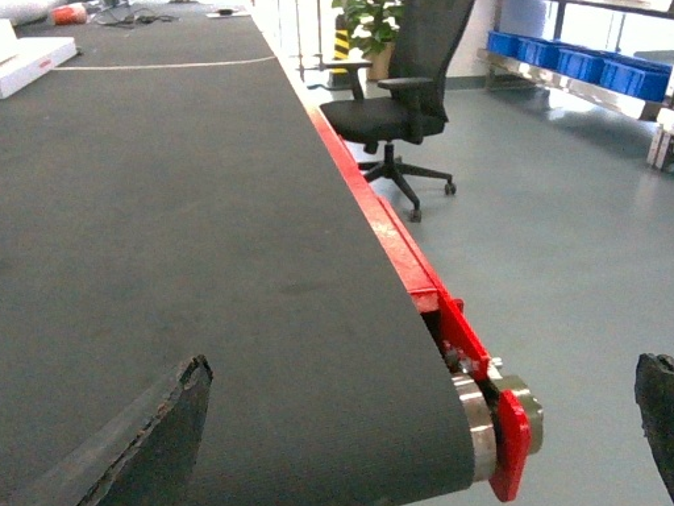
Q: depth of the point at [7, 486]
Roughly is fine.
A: roughly 34 cm
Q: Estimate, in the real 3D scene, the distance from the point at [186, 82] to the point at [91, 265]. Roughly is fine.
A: roughly 85 cm
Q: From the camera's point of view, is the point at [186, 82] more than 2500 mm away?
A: no
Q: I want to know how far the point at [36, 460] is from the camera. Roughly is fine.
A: roughly 36 cm
